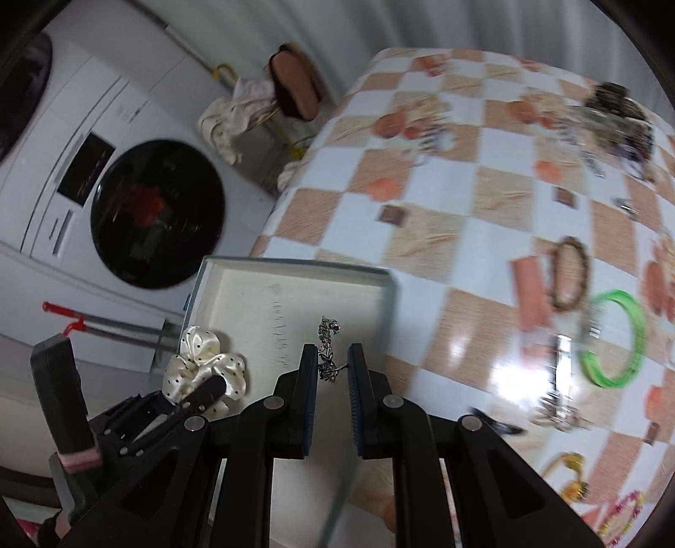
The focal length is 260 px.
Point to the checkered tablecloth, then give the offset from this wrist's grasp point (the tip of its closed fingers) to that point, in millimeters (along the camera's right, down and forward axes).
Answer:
(464,189), offset (123, -127, 76)

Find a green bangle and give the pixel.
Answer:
(616, 342)

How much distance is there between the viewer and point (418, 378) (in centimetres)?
17.8

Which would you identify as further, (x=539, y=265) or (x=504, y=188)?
(x=504, y=188)

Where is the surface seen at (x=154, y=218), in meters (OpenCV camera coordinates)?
(-0.549, -0.214, 0.654)

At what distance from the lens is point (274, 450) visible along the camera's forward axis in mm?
62

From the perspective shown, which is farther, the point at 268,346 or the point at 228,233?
the point at 228,233

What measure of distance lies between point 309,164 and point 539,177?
0.263 meters

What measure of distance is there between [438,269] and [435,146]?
0.142 metres

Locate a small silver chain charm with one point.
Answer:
[329,352]

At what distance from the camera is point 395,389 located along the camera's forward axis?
18.3 centimetres

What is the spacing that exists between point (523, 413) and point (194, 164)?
971 mm

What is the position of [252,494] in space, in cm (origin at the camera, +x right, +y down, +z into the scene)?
(-1.7, 4.4, 4.0)

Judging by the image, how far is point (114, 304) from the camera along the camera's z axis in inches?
24.61

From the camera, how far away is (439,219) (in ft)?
0.683

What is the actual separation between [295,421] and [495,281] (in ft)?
0.586

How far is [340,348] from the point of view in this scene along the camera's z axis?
8.11 inches

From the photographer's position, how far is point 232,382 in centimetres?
21.5

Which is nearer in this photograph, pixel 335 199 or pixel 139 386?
pixel 335 199

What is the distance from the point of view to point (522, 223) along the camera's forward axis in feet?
0.567

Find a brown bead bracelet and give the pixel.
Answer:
(570,274)
